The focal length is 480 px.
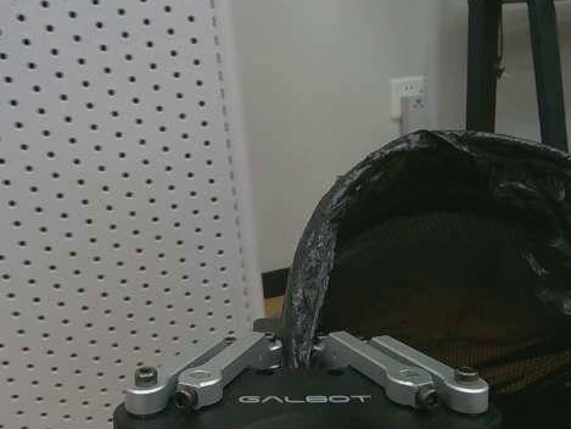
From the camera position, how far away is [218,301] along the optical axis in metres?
0.427

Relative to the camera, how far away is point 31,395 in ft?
1.259

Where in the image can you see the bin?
[457,272]

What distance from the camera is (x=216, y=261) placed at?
41.7 centimetres

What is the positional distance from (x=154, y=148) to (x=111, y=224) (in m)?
0.070

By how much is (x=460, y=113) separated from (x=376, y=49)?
265 millimetres

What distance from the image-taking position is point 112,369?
0.404 m

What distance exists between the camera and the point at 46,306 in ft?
1.220

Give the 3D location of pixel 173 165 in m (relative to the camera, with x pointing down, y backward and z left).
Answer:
(-0.039, -0.384, 0.091)

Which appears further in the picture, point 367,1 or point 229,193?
point 367,1

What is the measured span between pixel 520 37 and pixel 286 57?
571 mm

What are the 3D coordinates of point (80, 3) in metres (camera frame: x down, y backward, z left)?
(-0.150, -0.332, 0.145)

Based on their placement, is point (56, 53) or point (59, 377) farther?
point (59, 377)

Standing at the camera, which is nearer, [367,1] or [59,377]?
[59,377]

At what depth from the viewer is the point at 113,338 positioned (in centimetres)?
39.9

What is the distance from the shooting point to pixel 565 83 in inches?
46.98

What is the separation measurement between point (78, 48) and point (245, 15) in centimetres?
61.0

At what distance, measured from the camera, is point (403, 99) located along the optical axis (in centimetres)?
103.3
